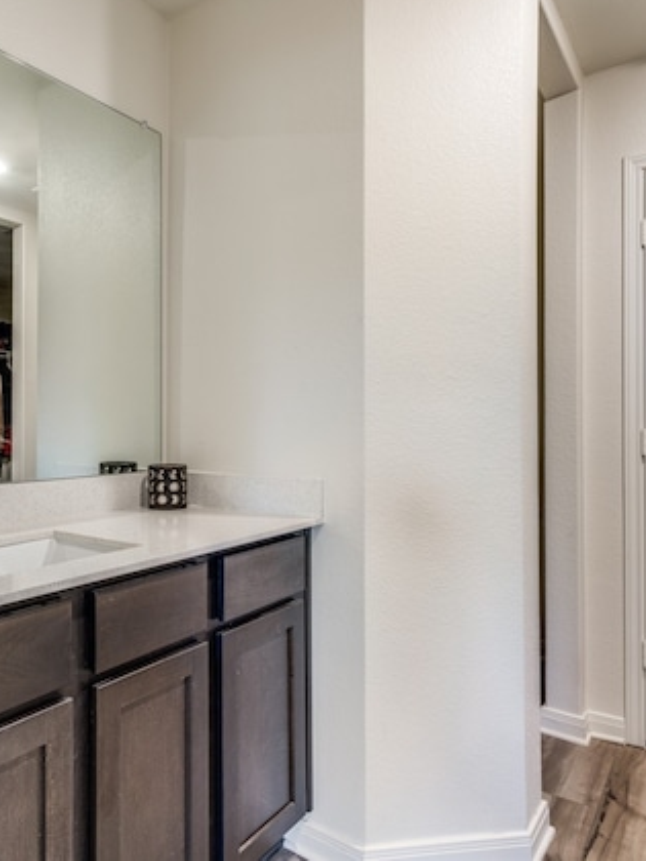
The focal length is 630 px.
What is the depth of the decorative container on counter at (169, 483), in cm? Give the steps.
Edges: (166, 462), (166, 509)
Actual size ≈ 14.4 cm
Apparent size = 509 − 462 = 47 px
Depth = focal length × actual size / apparent size = 630 × 14.4 / 47 = 193.0 cm
